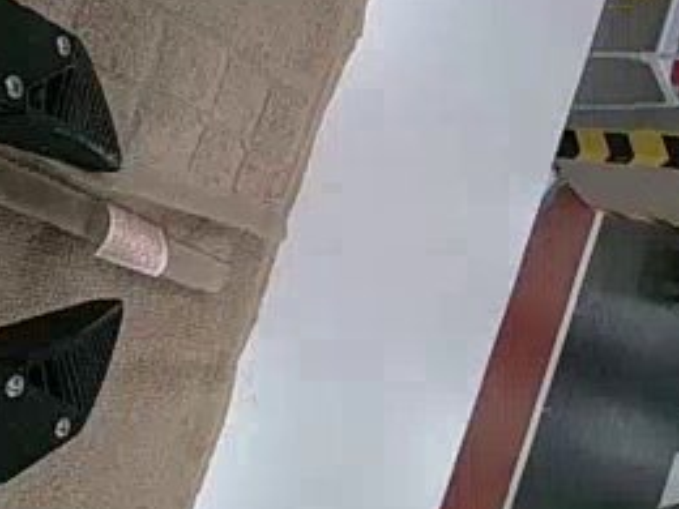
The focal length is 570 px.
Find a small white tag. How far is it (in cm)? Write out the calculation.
Position in the image: (137, 244)
Opposite edges: (126, 267), (142, 220)
Size in pixels = √((142 - 126)² + (267 - 220)²) = 50 px
Physical size ≈ 1.9 cm
Depth = focal length × physical size / size in pixels = 570 × 1.9 / 50 = 21.7 cm
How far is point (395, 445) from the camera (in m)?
0.416
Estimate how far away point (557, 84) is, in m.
0.481
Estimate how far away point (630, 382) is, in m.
3.987
